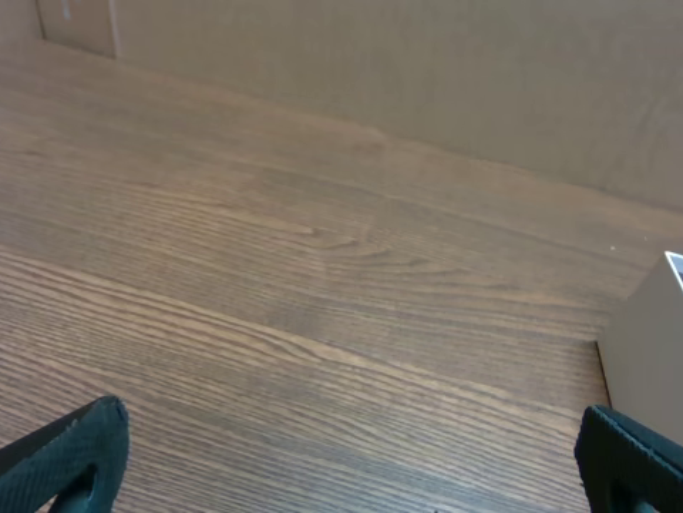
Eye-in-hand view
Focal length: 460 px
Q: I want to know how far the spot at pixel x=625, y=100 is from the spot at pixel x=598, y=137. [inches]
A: 1.9
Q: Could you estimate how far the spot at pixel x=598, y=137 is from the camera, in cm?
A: 54.5
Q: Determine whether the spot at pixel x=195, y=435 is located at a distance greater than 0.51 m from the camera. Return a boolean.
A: false
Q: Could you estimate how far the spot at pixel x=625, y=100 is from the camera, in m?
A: 0.516
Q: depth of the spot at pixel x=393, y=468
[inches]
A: 9.9
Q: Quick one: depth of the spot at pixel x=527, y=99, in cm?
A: 53.8
